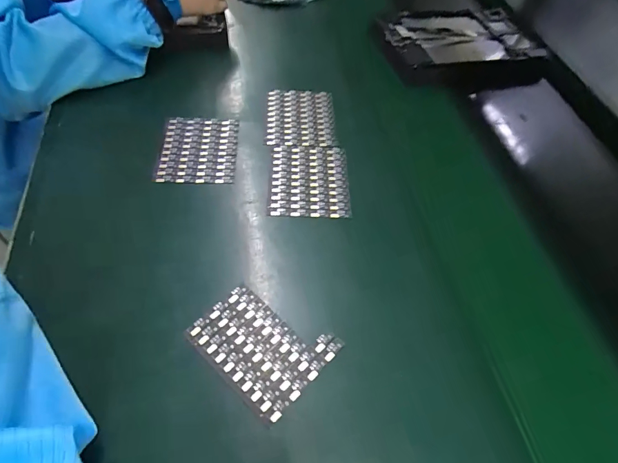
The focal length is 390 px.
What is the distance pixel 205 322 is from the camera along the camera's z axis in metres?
0.32

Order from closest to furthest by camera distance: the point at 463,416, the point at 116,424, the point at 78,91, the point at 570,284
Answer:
the point at 116,424 → the point at 463,416 → the point at 78,91 → the point at 570,284

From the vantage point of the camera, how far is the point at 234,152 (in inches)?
17.23

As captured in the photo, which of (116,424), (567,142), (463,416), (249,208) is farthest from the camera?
(567,142)

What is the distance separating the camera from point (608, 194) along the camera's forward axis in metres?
0.72

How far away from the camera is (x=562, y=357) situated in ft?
1.39

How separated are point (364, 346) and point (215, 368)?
19.7cm

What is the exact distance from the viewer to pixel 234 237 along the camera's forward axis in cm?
36.8

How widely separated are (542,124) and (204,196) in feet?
1.93

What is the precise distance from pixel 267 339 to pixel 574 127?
2.144 ft

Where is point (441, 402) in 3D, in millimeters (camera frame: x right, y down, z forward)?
(152, 197, 444)

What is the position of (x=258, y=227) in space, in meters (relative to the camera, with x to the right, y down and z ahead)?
(-0.049, -0.004, 0.375)

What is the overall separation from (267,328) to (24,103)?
15.66 inches

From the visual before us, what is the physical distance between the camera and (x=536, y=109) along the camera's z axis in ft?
2.10

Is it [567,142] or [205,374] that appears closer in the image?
[205,374]

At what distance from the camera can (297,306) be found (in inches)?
15.79

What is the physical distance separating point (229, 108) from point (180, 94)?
0.389 ft

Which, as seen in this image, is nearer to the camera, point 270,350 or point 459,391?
point 270,350

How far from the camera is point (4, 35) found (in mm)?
399

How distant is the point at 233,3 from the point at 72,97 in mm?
320

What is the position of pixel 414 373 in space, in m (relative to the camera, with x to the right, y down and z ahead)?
(0.122, 0.163, 0.444)

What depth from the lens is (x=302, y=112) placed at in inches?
19.36

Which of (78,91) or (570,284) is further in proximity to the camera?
(570,284)
